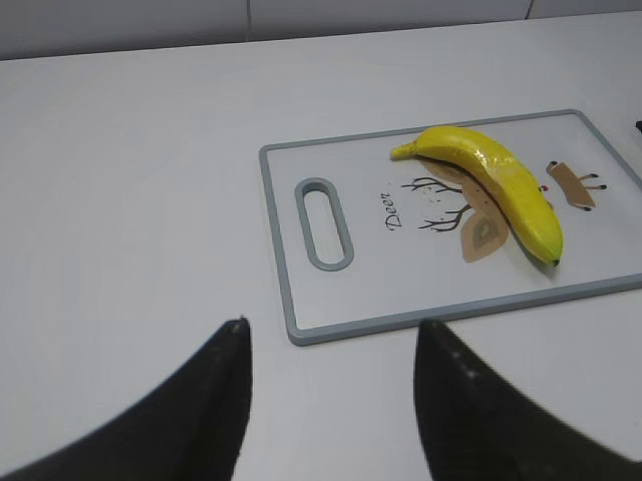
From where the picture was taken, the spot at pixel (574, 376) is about 36 cm away.
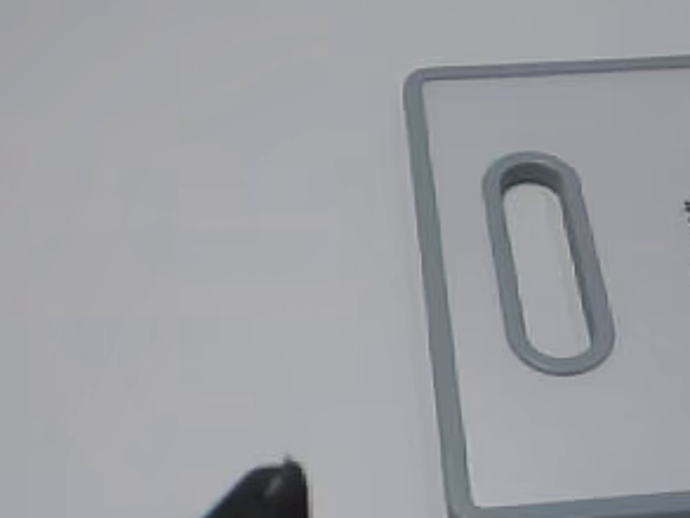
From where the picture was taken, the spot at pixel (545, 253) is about 45 cm away.
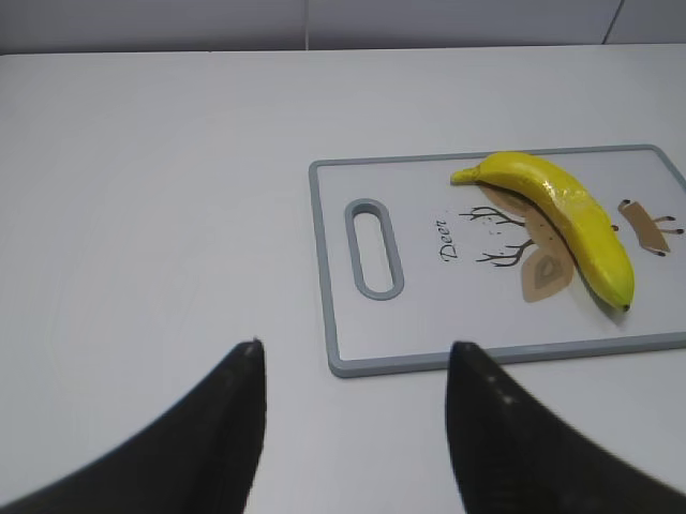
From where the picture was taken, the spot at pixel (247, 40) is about 68 cm away.
